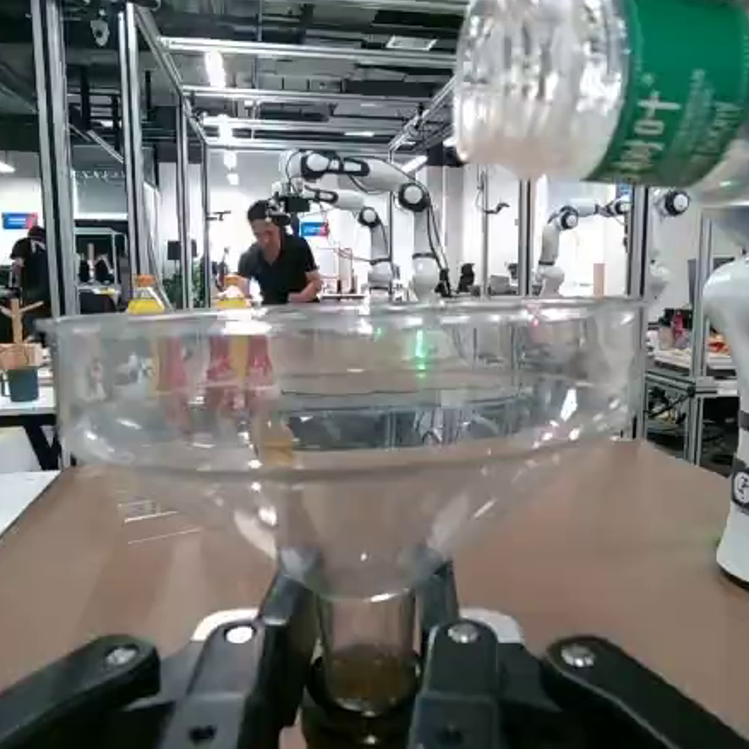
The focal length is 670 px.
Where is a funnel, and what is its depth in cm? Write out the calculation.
Position in the image: (358, 436)
Edge pixels: (106, 462), (593, 443)
Size in pixels = √((593 - 106)² + (462 - 443)²) = 487 px
Real size ≈ 8.0 cm
Distance = focal length · real size / size in pixels = 670 · 8.0 / 487 = 11.0 cm
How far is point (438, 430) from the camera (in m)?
0.102
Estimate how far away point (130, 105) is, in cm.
195.6
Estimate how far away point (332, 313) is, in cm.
9.9
